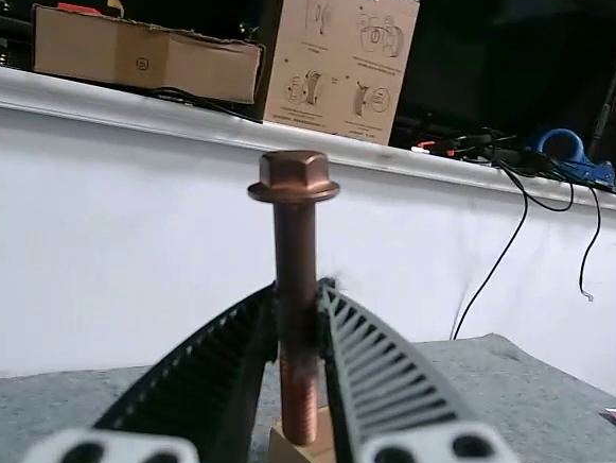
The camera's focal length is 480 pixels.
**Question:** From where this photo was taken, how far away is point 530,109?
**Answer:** The distance between the lens and point 530,109 is 887 mm.

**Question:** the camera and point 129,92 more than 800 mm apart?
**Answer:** no

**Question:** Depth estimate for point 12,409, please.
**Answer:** Measured from the camera, point 12,409 is 379 mm away.

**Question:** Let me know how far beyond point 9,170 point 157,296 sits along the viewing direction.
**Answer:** The range offset of point 157,296 beyond point 9,170 is 90 mm.

